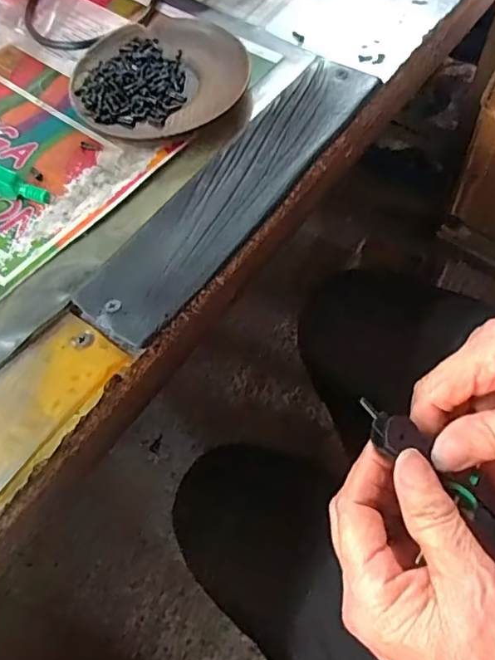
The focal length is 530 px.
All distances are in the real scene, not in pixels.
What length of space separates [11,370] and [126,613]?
0.67 meters

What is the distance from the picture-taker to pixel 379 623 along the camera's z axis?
21.3 centimetres

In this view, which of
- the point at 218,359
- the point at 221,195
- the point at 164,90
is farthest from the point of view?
the point at 218,359

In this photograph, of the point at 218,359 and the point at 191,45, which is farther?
the point at 218,359

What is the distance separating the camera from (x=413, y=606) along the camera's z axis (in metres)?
0.21

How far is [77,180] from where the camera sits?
0.31 meters

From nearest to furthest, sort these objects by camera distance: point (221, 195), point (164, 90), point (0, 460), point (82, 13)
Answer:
1. point (0, 460)
2. point (221, 195)
3. point (164, 90)
4. point (82, 13)

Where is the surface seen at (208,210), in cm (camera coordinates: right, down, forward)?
(-2.1, -6.6, 28.4)

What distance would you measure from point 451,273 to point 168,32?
0.54m

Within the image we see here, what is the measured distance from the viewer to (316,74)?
324 mm

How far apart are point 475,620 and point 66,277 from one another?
236 millimetres

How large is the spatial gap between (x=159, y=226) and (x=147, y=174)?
0.162ft

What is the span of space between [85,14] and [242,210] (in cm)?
24.6

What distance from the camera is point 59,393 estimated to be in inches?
9.98

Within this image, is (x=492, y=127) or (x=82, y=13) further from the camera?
(x=492, y=127)

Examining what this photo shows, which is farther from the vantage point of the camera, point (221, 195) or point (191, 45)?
point (191, 45)

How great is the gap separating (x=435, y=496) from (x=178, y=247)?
16.8cm

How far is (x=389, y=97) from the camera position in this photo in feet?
1.17

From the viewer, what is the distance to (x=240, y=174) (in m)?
0.29

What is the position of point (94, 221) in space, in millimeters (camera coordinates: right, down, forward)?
(-87, -62, 295)

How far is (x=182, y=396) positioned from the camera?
0.92 meters

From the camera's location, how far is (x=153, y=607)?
0.80 m

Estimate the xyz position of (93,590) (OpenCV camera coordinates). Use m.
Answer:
(-0.223, 0.375, 0.810)
